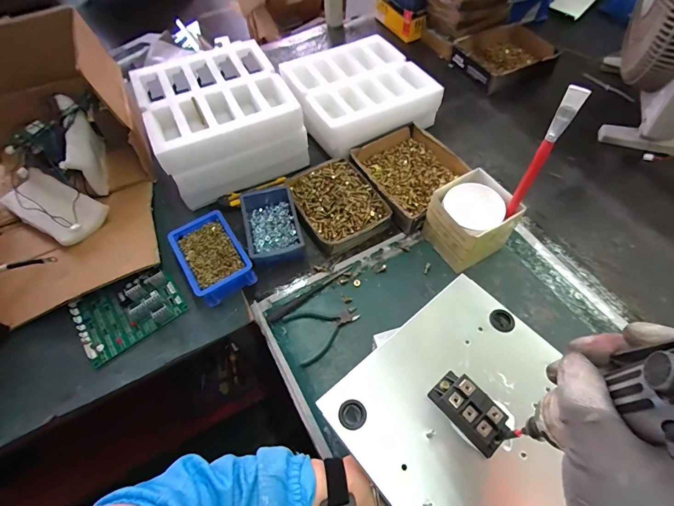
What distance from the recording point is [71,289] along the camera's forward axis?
611mm

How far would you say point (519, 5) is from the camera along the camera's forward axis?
928 mm

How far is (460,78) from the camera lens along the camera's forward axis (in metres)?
0.91

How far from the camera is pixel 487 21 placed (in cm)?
90.9

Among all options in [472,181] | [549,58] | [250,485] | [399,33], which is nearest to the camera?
[250,485]

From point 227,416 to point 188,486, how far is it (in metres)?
0.69

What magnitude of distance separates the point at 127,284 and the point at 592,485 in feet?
2.06

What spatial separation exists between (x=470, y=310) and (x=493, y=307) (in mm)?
31

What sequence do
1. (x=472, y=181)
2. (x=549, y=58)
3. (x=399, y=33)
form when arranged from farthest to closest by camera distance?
(x=399, y=33), (x=549, y=58), (x=472, y=181)

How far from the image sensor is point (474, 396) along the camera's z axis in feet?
1.17

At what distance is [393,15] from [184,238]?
89.7 cm

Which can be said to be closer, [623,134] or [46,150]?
[46,150]

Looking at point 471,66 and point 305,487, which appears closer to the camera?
point 305,487

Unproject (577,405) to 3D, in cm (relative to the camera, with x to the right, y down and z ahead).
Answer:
(12.8, 8.1, 18.5)

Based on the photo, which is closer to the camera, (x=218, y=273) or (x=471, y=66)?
(x=218, y=273)

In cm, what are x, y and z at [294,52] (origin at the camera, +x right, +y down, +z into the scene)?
(-12.3, -58.0, 100.7)

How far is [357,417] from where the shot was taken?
365mm

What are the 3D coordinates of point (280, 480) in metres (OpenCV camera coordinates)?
(-0.055, 0.220, 0.338)

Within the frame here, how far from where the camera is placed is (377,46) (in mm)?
805

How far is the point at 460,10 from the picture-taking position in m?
0.85

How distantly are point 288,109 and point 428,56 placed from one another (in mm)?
615

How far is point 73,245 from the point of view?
61.7 centimetres

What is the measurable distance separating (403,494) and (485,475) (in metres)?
0.08
